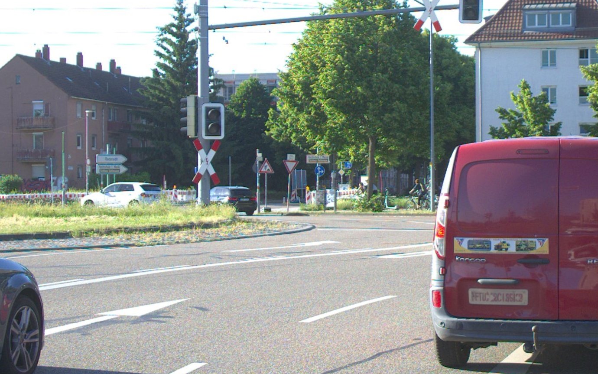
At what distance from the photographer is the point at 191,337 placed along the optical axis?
13214mm

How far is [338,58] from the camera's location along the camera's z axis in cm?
7102

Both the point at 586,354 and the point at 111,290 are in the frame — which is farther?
the point at 111,290

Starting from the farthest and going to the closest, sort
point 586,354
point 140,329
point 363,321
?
point 363,321 > point 140,329 > point 586,354

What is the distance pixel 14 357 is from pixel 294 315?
5.33 meters

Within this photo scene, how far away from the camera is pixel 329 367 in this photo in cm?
1145

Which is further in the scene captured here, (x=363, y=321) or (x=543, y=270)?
(x=363, y=321)

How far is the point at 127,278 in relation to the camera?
19366mm

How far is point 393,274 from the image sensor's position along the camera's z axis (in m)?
20.6

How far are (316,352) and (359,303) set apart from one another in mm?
4179

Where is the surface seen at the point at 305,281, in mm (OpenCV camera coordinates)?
(81, 1223, 19290)

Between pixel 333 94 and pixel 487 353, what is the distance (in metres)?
60.4

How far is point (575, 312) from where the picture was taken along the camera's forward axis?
33.4ft

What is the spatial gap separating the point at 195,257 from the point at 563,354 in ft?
45.7

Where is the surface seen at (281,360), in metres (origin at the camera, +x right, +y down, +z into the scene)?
(-0.14, 1.39, 11.92)

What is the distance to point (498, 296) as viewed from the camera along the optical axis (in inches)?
409

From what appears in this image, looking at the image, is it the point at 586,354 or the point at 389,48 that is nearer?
the point at 586,354

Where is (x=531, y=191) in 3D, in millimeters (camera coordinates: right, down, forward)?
(1619, 31, 10341)

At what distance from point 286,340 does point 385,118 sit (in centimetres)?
5794

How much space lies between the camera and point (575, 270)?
1022 cm

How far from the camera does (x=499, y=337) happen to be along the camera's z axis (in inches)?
406

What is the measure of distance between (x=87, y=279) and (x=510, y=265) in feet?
32.4

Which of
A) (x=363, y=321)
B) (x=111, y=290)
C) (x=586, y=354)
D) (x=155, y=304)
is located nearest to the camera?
(x=586, y=354)
